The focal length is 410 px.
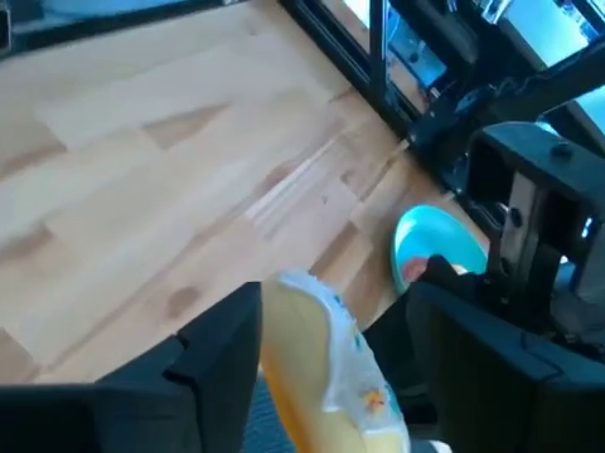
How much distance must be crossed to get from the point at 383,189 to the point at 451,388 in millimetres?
496

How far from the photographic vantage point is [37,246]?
296 mm

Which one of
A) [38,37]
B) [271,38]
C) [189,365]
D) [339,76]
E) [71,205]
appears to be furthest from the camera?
[339,76]

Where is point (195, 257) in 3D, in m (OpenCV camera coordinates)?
(-0.093, 0.027, 0.362)

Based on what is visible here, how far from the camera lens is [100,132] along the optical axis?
14.36 inches

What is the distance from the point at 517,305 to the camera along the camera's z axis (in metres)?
0.141

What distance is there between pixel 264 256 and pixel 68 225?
0.170 meters

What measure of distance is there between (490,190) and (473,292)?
3.9 centimetres

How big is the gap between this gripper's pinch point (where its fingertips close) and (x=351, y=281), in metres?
0.349

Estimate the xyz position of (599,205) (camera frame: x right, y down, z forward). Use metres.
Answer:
(0.074, -0.005, 0.102)

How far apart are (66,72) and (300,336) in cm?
37.6

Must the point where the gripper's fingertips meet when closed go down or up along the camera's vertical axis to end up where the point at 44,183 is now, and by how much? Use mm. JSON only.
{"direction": "up", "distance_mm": 53}

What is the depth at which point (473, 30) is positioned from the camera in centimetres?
86.0

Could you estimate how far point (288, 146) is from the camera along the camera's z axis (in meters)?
0.496

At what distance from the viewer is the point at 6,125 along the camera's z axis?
12.70 inches

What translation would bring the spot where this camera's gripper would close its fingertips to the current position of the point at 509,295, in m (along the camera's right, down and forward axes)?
(0.062, 0.005, 0.035)

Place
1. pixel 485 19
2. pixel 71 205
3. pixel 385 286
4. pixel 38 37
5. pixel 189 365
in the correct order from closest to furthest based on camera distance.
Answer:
pixel 189 365 < pixel 71 205 < pixel 38 37 < pixel 385 286 < pixel 485 19

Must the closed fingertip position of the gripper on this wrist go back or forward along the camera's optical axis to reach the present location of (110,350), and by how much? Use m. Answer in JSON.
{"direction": "forward", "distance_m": 0.182}

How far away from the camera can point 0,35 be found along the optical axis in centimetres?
32.2

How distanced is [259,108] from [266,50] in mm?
116

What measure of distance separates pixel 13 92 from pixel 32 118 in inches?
1.08

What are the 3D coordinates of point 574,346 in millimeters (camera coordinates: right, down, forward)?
(91, 40, 136)

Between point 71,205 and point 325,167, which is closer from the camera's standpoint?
point 71,205

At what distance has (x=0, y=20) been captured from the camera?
313 millimetres

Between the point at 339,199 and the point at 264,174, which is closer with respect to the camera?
the point at 264,174

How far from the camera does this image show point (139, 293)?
32.1 cm

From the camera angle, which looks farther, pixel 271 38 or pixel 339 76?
pixel 339 76
